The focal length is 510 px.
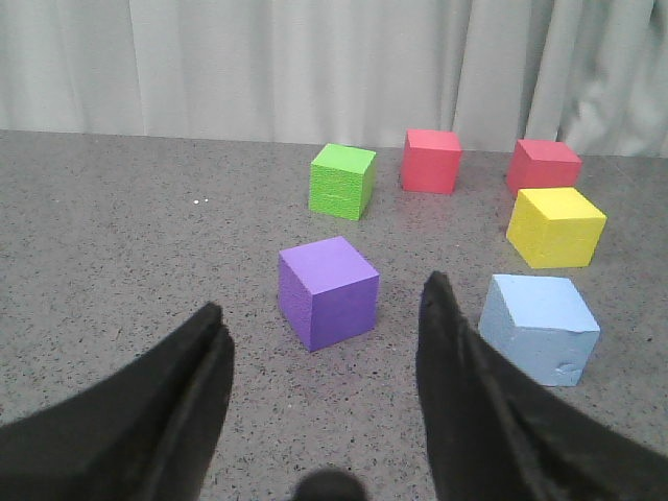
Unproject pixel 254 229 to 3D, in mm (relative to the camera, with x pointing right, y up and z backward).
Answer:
(-87, -2, -548)

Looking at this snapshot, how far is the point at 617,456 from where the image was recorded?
0.211 feet

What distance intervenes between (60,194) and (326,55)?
37.1cm

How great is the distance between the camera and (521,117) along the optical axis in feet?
2.45

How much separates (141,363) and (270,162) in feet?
2.03

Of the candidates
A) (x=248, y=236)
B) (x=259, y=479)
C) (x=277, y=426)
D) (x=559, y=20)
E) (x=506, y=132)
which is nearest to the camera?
(x=259, y=479)

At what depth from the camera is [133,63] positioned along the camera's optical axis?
0.69m

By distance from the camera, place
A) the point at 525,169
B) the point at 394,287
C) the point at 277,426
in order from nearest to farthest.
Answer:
the point at 277,426, the point at 394,287, the point at 525,169

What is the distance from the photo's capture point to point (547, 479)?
2.64 inches

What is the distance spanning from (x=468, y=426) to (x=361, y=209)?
48.9cm

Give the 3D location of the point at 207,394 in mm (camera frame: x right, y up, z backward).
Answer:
(-24, -31, -95)

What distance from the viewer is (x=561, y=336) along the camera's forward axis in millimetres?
362

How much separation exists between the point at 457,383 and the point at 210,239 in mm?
456

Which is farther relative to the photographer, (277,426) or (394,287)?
(394,287)

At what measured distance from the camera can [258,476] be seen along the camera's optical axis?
12.41 inches

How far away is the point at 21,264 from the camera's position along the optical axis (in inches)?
18.61

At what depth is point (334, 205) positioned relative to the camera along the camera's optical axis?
1.881 feet

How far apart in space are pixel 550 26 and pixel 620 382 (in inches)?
18.70

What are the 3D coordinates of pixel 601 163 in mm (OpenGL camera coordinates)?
(390, 94, -754)

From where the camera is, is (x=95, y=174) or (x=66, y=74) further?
(x=66, y=74)

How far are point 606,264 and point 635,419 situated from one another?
201mm

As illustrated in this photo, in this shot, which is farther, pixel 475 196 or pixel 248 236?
pixel 475 196

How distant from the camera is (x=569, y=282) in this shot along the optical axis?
0.40 meters
